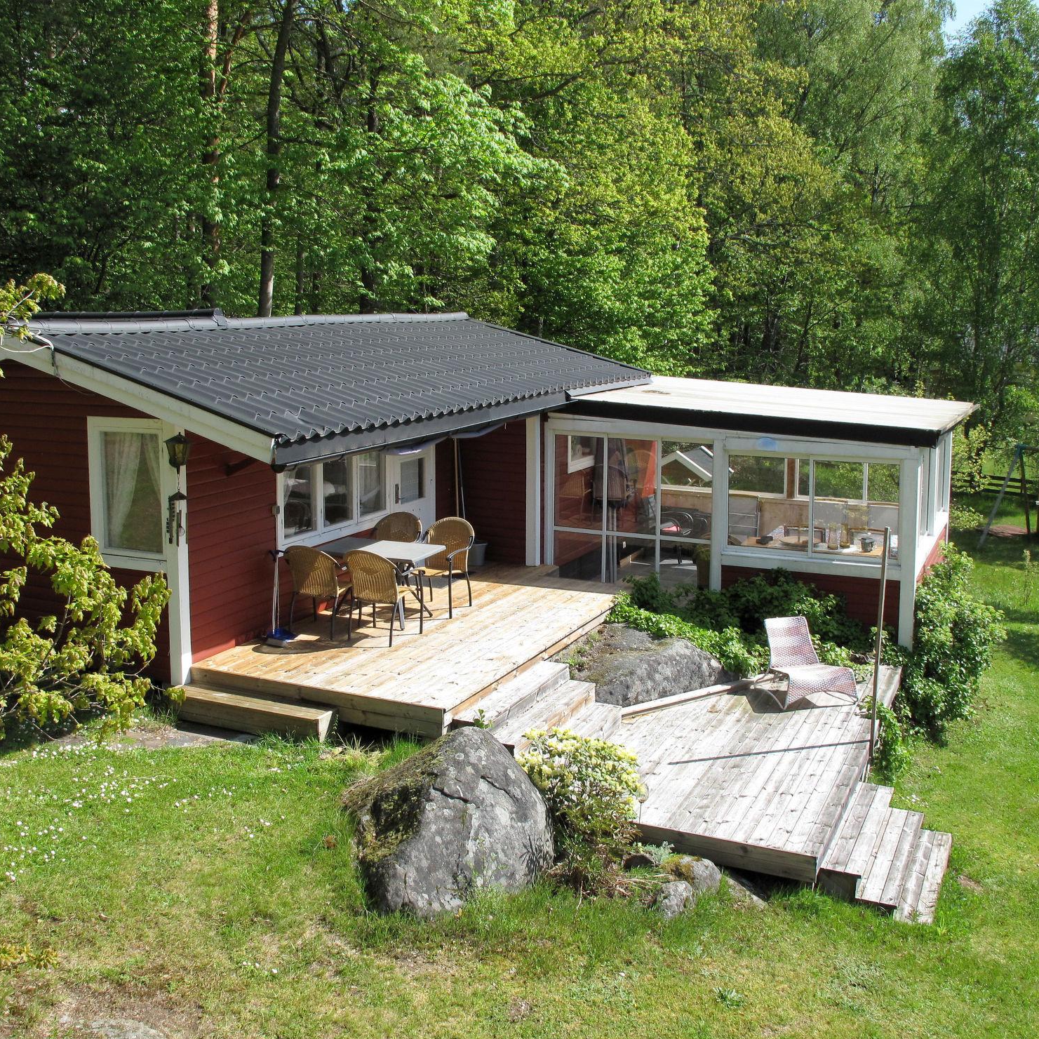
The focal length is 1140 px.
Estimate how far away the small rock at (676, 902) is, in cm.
698.0
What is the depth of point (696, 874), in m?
7.32
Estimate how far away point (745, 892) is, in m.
7.45
